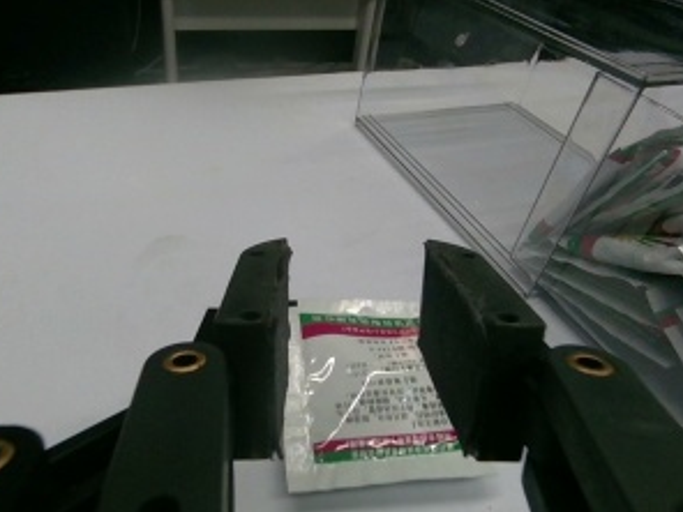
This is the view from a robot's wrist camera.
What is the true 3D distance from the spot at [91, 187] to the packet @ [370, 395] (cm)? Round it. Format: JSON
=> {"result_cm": 19}
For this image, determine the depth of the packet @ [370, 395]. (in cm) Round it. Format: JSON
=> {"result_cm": 20}
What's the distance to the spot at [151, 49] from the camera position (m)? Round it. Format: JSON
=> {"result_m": 1.71}
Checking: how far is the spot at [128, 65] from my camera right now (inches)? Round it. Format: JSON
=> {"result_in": 58}
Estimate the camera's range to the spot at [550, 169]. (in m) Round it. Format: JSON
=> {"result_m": 0.22}
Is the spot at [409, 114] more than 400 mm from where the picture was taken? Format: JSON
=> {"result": false}
